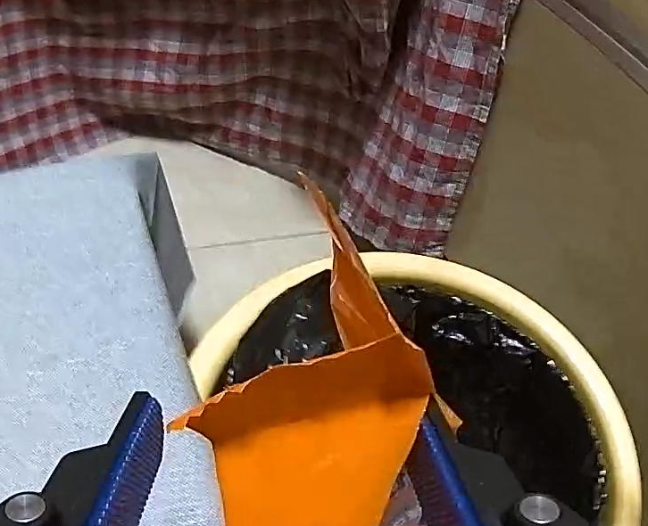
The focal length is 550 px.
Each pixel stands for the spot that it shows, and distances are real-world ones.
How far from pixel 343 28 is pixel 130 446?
1.864 ft

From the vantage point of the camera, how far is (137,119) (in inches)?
31.74

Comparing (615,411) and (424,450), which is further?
(615,411)

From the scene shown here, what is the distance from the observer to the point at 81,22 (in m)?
0.677

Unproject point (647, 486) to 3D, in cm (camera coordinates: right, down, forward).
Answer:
(27.9, 18.8, 38.2)

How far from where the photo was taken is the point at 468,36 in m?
0.484

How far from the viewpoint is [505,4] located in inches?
17.42

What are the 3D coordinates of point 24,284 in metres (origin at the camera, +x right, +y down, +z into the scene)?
(-0.159, 0.012, 0.263)

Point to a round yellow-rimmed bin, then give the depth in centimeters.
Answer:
[619,423], 30.5 centimeters

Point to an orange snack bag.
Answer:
(315,469)

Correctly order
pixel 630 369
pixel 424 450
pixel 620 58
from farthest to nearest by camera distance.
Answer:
1. pixel 630 369
2. pixel 620 58
3. pixel 424 450

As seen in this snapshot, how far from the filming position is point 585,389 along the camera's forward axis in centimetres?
32.7

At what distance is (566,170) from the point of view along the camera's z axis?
43.7 cm

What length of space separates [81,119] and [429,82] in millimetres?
552

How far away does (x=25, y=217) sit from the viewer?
29.2cm

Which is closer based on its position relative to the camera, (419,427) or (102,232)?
(419,427)

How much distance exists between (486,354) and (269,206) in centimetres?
48.2

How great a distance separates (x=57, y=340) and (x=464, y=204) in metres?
0.454

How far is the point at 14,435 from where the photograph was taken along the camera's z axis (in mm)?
210
